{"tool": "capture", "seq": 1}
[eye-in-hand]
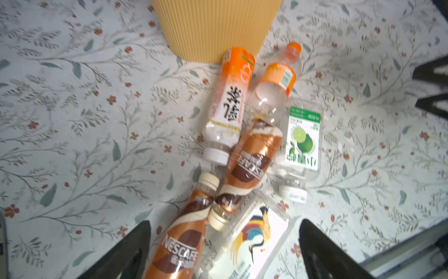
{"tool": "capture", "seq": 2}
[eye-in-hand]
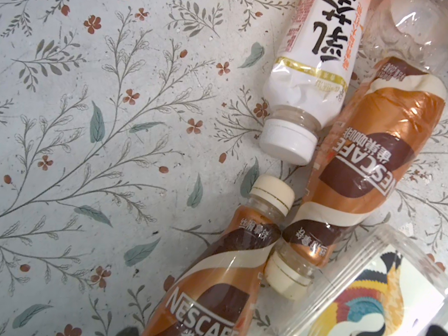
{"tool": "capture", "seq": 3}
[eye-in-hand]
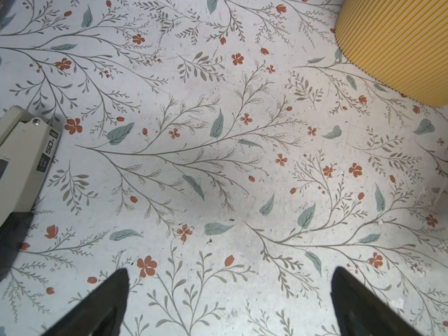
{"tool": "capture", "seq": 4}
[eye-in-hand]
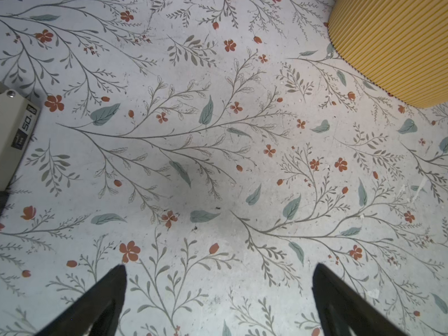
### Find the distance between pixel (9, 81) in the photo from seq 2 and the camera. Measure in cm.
30.0 cm

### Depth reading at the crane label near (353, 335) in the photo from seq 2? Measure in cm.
13.9 cm

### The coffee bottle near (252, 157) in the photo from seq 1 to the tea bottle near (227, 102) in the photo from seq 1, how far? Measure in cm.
8.9 cm

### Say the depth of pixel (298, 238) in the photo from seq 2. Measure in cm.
18.1 cm

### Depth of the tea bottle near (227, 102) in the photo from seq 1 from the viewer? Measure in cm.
24.5 cm

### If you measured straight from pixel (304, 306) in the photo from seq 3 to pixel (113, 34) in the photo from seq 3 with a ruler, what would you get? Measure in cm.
36.8 cm

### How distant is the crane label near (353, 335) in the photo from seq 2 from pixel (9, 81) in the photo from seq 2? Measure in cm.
33.9 cm

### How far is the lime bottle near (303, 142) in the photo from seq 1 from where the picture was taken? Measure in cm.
25.2 cm

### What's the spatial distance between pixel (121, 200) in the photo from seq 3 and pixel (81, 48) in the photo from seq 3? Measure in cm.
18.3 cm

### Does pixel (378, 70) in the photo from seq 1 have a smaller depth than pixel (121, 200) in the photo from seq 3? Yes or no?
no

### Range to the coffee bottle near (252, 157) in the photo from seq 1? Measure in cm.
22.1 cm

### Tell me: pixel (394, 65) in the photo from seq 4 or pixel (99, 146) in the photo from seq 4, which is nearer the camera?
pixel (99, 146) in the photo from seq 4

